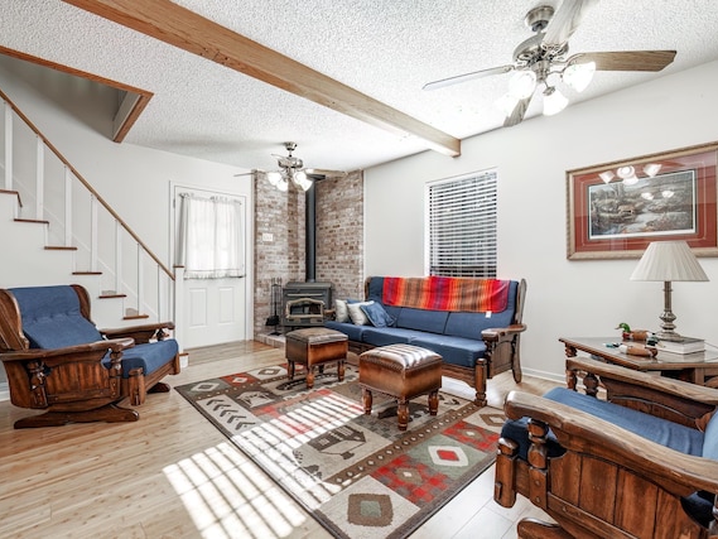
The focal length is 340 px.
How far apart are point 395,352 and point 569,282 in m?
2.05

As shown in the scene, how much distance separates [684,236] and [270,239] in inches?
204

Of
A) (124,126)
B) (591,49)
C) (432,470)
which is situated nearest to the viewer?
(432,470)

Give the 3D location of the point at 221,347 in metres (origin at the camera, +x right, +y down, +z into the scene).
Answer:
(-2.02, 1.15, 4.97)

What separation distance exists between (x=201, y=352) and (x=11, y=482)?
2829mm

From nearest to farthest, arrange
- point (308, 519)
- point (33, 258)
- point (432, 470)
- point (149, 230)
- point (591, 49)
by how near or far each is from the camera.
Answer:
point (308, 519)
point (432, 470)
point (591, 49)
point (33, 258)
point (149, 230)

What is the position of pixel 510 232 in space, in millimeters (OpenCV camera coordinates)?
(1721, -417, 3834)

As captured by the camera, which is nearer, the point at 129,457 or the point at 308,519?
the point at 308,519

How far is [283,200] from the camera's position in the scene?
5984 mm

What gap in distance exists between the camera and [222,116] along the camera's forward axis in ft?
11.9

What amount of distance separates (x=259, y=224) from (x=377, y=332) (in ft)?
9.89

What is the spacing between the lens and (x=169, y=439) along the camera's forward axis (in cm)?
230

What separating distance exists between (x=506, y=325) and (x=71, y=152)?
533 centimetres

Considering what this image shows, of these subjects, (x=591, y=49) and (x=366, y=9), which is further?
(x=591, y=49)

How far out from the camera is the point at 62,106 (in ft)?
13.2

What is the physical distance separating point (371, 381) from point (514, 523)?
125cm

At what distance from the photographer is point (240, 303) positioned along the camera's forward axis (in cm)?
551

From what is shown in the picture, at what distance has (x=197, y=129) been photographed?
156 inches

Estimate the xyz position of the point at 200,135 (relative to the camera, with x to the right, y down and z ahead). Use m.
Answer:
(-1.94, -1.64, 4.15)

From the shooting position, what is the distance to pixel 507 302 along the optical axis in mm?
3503

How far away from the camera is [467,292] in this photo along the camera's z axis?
386 cm

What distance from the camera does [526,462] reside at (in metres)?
1.31
